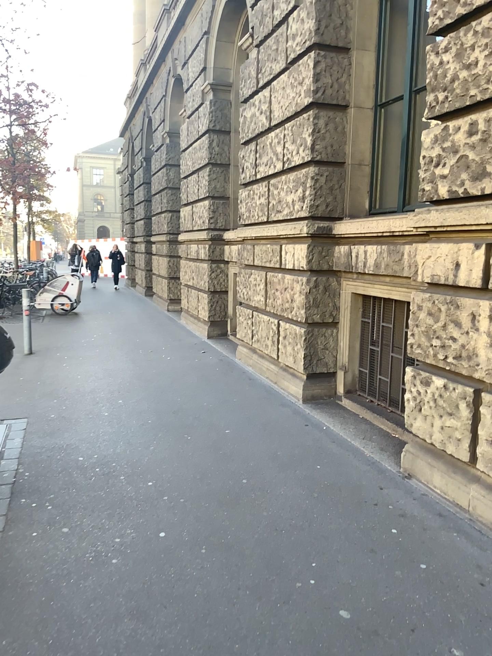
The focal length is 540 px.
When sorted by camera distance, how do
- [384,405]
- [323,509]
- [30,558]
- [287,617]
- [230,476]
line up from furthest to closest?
[384,405]
[230,476]
[323,509]
[30,558]
[287,617]

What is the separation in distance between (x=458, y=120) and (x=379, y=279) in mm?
1625

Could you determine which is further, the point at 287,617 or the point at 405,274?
the point at 405,274

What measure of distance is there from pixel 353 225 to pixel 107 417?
8.99ft

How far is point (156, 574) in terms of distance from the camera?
2.50 m

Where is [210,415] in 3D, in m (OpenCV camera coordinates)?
(-0.32, 0.86, 4.95)

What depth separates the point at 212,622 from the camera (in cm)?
219

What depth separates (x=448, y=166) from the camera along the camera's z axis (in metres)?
3.19

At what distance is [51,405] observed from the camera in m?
4.99

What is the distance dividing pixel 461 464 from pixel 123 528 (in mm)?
1975

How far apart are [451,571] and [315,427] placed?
2.18 meters

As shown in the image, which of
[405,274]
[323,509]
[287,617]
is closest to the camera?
[287,617]

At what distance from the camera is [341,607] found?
230 centimetres

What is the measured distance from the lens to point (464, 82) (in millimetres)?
3061

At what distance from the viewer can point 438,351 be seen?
133 inches

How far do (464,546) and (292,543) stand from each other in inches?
34.8

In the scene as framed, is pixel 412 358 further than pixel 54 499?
Yes

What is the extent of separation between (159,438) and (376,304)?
2210 mm

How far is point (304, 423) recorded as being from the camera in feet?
15.9

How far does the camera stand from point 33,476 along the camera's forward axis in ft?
11.7

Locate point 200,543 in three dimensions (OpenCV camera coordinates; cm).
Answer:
(-23, 114, 277)

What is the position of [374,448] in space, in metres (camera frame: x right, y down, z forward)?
(0.99, 0.98, 4.18)
